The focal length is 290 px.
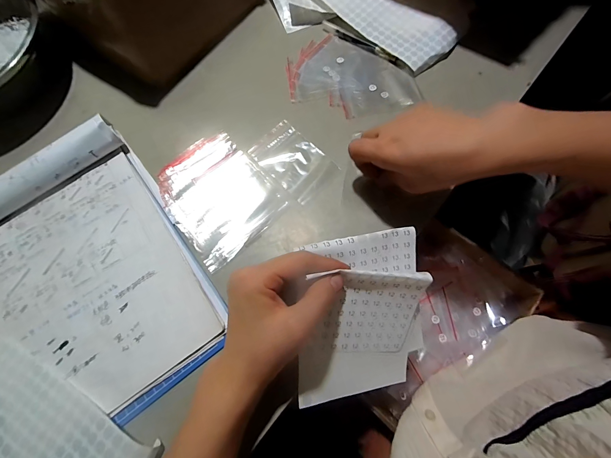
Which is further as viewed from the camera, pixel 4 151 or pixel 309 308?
pixel 4 151

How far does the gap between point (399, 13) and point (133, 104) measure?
0.40 m

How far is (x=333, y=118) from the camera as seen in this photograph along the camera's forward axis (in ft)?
1.25

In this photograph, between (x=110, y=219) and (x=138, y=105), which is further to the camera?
(x=138, y=105)

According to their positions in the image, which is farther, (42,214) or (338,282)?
(42,214)

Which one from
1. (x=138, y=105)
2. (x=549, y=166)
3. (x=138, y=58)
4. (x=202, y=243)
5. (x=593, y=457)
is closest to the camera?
(x=593, y=457)

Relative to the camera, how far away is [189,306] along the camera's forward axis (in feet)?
0.99

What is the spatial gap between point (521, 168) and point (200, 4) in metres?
0.44

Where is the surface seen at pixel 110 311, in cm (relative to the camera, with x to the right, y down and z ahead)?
(-20.3, 8.6, 30.5)

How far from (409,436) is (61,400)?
1.113 ft

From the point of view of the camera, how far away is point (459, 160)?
0.789 feet

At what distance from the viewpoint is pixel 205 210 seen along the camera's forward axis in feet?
1.12

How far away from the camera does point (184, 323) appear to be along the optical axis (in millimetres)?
299

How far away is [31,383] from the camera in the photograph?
0.28 m

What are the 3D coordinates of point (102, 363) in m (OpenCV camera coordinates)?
(-0.198, 0.131, 0.287)

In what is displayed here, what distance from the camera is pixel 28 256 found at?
0.33 metres

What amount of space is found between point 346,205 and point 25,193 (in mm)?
368

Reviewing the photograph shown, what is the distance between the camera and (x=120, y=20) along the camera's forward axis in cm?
33.0

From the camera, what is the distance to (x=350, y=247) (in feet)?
0.90

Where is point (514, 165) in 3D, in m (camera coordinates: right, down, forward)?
(0.166, -0.051, 0.233)

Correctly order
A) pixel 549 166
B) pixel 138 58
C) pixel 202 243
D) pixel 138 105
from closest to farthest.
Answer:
pixel 549 166
pixel 202 243
pixel 138 58
pixel 138 105

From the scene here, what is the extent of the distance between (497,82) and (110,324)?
0.55 meters

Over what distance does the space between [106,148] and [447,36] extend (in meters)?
0.47
